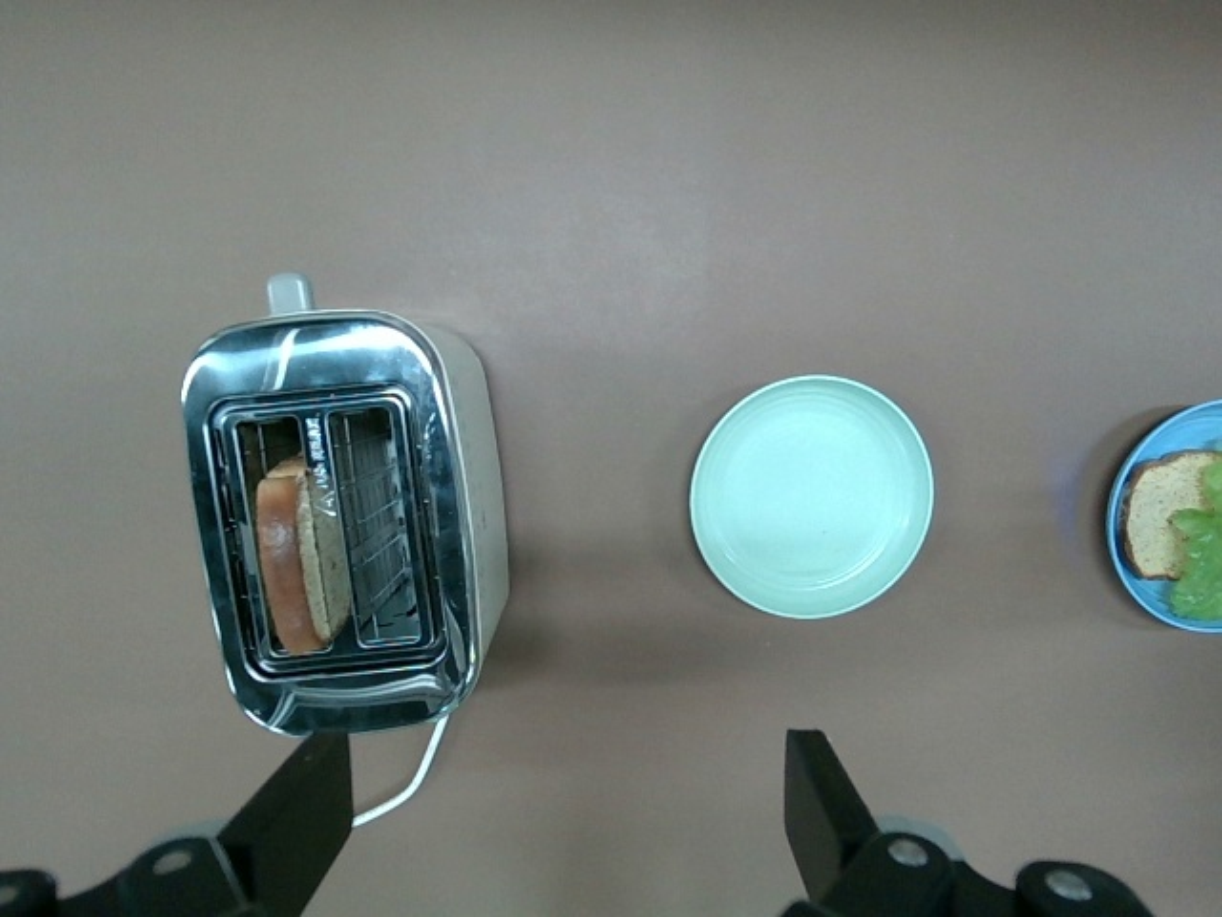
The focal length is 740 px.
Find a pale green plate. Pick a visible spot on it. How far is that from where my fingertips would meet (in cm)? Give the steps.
Where the fingertips would meet: pixel (570, 746), depth: about 16.4 cm
Pale green plate: pixel (812, 482), depth: about 61.1 cm
Forward = object depth - fingertip depth = 61.1 - 16.4 = 44.7 cm
Right of the fingertips: about 17.2 cm
Down from the fingertips: about -4.9 cm
Total distance = sqrt(forward^2 + right^2 + down^2) = sqrt(44.7^2 + 17.2^2 + (-4.9)^2) = 48.1 cm
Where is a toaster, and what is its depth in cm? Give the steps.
Location: (375, 396)
Opposite edges: (323, 310), (379, 728)
Apparent size = sqrt((379 - 323)^2 + (728 - 310)^2) = 422 px
Real size: about 24.6 cm
Depth = focal length * real size / apparent size = 740 * 24.6 / 422 = 43.1 cm
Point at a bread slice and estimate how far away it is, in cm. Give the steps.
Location: (302, 562)
Opposite edges: (286, 461), (317, 648)
Apparent size = sqrt((317 - 286)^2 + (648 - 461)^2) = 190 px
Real size: about 10.4 cm
Depth = focal length * real size / apparent size = 740 * 10.4 / 190 = 40.5 cm
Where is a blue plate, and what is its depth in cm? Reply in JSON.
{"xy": [1194, 428], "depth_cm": 60.9}
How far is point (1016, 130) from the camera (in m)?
0.584
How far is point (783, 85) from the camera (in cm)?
57.4
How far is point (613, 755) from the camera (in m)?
0.640
